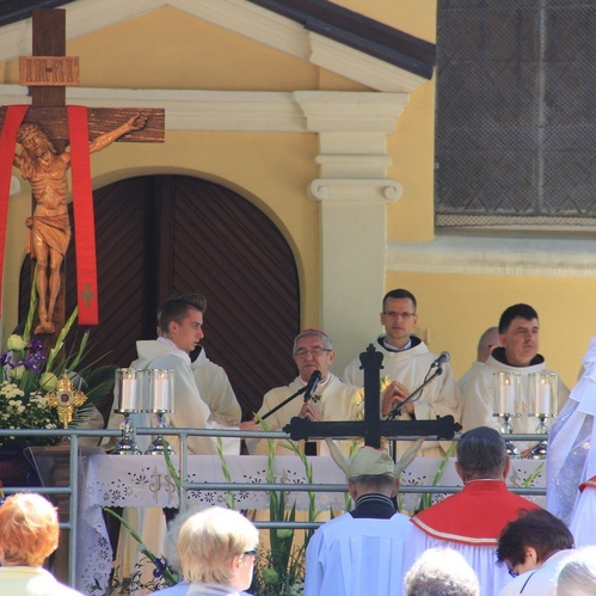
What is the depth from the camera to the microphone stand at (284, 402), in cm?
1913.3
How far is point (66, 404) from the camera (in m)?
17.391
